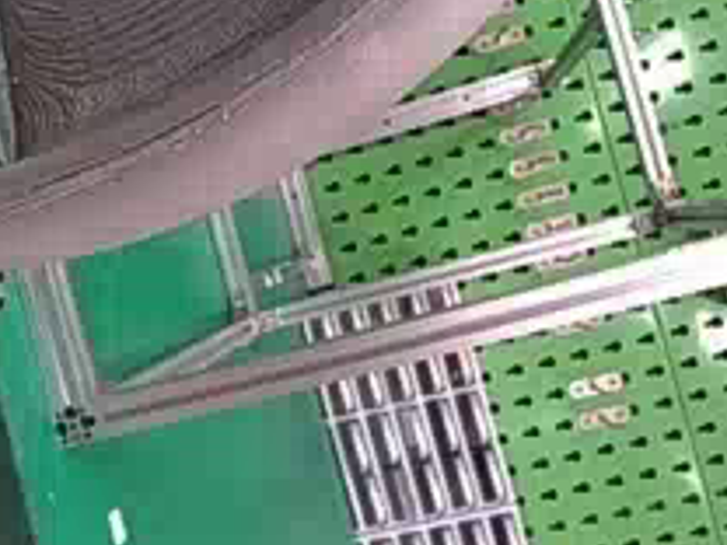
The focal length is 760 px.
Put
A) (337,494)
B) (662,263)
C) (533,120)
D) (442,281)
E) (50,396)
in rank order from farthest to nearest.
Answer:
(533,120)
(337,494)
(442,281)
(50,396)
(662,263)

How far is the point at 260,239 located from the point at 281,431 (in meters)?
0.249

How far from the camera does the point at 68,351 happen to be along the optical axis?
394 millimetres

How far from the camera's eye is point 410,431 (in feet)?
3.488

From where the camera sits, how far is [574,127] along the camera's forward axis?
1171mm

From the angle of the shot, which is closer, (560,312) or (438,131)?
(560,312)

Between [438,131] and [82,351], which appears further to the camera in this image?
[438,131]

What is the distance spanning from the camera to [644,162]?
0.726 m

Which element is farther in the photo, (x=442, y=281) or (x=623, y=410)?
(x=623, y=410)

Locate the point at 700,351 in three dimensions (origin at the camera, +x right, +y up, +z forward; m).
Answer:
(0.503, -0.117, 1.176)

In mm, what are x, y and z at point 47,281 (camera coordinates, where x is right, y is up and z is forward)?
(-168, -5, 390)

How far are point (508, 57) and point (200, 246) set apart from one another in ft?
2.203

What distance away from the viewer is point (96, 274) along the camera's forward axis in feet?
1.511

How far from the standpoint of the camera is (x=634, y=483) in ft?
3.930

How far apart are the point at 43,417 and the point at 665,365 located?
1.013 meters

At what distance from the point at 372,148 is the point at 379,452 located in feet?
1.529

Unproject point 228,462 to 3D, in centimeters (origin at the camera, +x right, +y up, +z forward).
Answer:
(-11.5, -16.1, 64.2)

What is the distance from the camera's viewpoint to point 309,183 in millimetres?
1208

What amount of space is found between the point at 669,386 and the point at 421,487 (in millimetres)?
418

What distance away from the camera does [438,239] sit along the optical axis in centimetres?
119.9

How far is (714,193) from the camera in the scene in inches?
45.61

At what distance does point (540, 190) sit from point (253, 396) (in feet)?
2.899

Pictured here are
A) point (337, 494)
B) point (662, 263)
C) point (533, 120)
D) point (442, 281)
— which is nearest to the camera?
point (662, 263)
